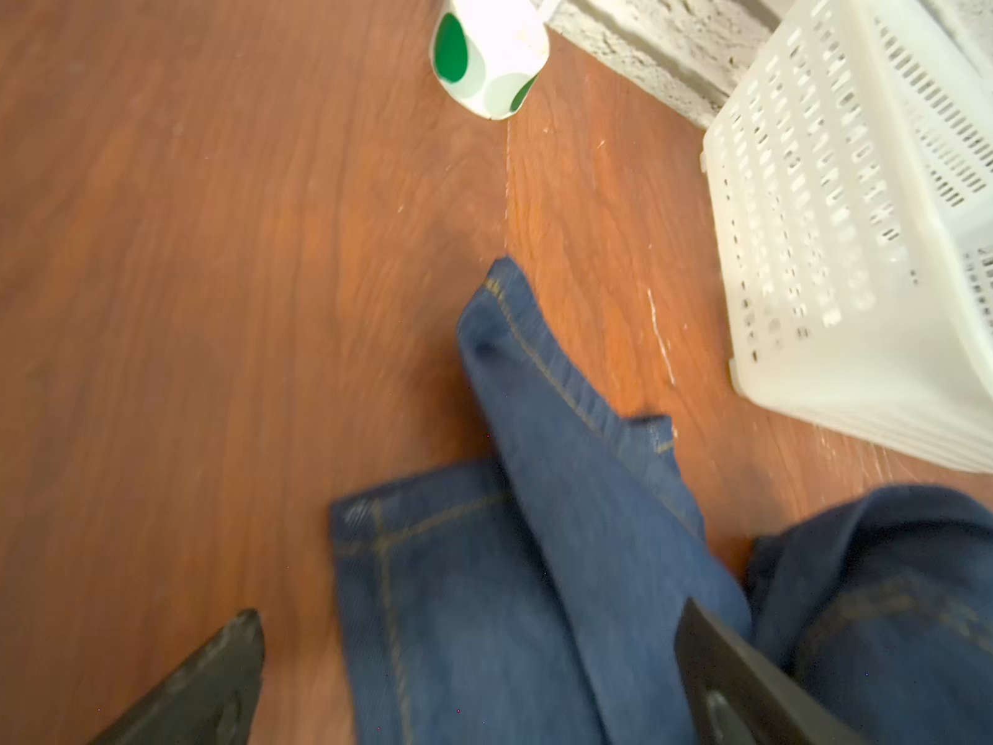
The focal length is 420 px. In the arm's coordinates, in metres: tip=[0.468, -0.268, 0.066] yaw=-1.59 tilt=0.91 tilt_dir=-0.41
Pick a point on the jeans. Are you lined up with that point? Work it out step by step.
Jeans: at (521, 567)
Where the gripper would land if lowered vertically: (405, 606)
Offset right in the image ≈ 0.042 m
Offset up in the image ≈ 0.010 m
Image right, in the arm's axes = (cos(yaw), sin(yaw)) = (cos(-1.59), sin(-1.59)) = (-0.019, -1.000)
Image up, in the arm's axes = (-sin(yaw), cos(yaw)) = (1.000, -0.019)
Move = offset right * image right + offset up * image up = 0.042 * (-0.019, -1.000) + 0.010 * (1.000, -0.019) = (0.009, -0.042) m
New position = tip + move = (0.468, -0.268) + (0.009, -0.042) = (0.477, -0.310) m
Distance to move = sqrt(0.009^2 + (-0.042)^2) = 0.043 m
Lined up (within 0.02 m)? 0.043 >= 0.02, so no
